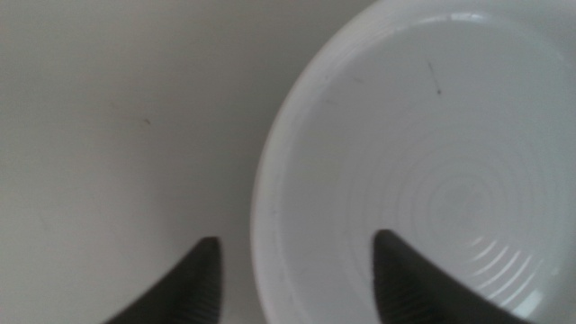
The white bowl @ (432, 171) and the spot at pixel (391, 13) sit about 7 cm from each other.
From where the picture was taken, the spot at pixel (571, 249) is about 19 cm away.
The depth of the white bowl @ (432, 171) is 17 cm.
The spot at pixel (230, 256) appears at a camera distance of 16 cm.
A straight line from the spot at pixel (554, 52) to the spot at pixel (571, 249) would be 9 cm long.
In this image, the depth of the spot at pixel (453, 155) is roughly 17 cm.
The camera sees the spot at pixel (291, 22) at a depth of 16 cm.
